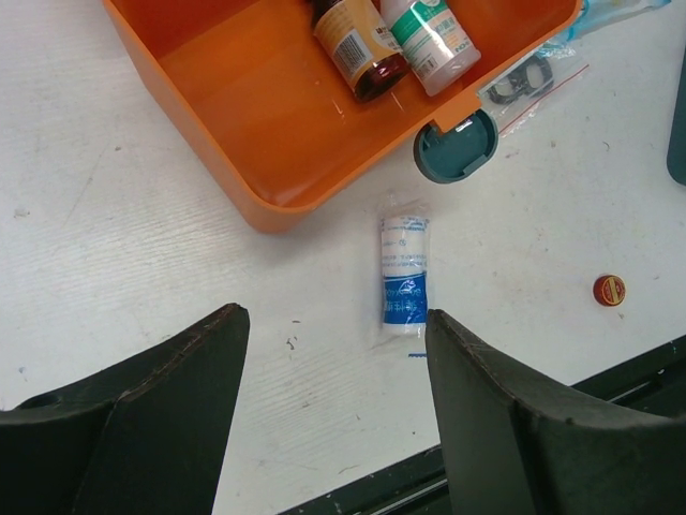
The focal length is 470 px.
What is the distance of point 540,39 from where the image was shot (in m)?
0.238

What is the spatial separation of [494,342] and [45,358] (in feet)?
1.030

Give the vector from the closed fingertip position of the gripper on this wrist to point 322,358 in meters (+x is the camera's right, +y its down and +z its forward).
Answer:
(-0.012, 0.053, 0.180)

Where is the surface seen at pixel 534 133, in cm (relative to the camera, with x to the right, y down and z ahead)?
(15.9, -10.2, 38.1)

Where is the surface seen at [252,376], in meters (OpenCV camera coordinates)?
(-0.062, 0.081, 0.318)

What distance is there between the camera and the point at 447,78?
326 mm

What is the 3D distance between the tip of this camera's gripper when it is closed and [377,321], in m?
0.195

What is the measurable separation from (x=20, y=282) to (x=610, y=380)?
1.467ft

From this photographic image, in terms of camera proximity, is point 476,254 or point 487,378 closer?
point 487,378

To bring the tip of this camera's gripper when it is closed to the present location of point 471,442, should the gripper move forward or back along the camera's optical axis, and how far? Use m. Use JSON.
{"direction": "back", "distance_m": 0.058}

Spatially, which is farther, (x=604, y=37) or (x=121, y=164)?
(x=604, y=37)

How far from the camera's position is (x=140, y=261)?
307 millimetres

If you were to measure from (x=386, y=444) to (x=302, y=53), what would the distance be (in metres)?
0.292

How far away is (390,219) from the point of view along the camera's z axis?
326 millimetres

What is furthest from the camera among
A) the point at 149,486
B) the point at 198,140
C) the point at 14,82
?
the point at 14,82

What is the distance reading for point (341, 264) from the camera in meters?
0.337

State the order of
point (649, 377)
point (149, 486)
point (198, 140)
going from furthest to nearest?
point (649, 377) → point (198, 140) → point (149, 486)

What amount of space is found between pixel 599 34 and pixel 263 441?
43.6 cm

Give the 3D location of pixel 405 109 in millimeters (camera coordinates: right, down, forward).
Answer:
(48, -112, 354)

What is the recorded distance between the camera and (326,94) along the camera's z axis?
34.2cm

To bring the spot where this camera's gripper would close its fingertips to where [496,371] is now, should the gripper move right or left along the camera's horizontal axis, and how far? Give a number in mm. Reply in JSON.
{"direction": "right", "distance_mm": 33}

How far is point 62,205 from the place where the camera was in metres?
0.299

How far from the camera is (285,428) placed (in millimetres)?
320

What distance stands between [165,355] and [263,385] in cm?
23.0

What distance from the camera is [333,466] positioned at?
326 millimetres

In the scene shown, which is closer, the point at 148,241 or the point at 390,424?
the point at 148,241

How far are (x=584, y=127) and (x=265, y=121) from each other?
270mm
